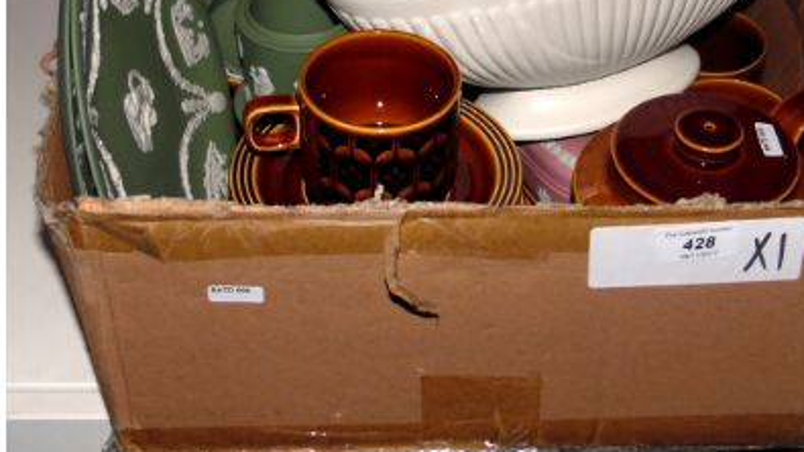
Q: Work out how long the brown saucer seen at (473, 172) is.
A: I'd guess 15.5cm.
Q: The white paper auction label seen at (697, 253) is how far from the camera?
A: The camera is 82.2cm from the white paper auction label seen at (697, 253).
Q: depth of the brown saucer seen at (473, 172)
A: It's roughly 95.1cm from the lens.
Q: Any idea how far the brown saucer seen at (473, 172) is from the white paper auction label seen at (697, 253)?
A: Around 16.9cm, point to point.
